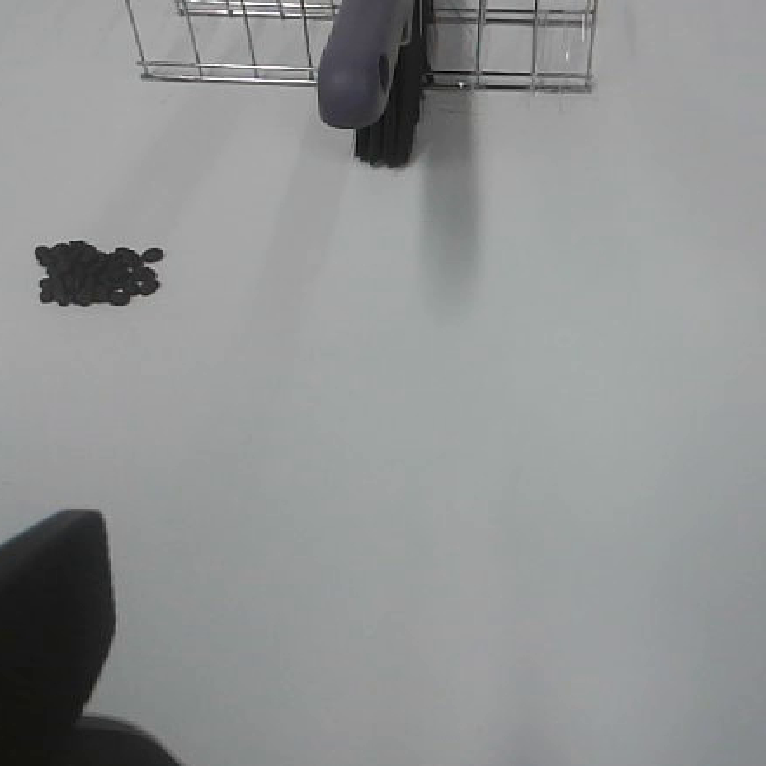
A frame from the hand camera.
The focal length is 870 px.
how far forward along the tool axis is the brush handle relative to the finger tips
approximately 12.0 in
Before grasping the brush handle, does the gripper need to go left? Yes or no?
yes
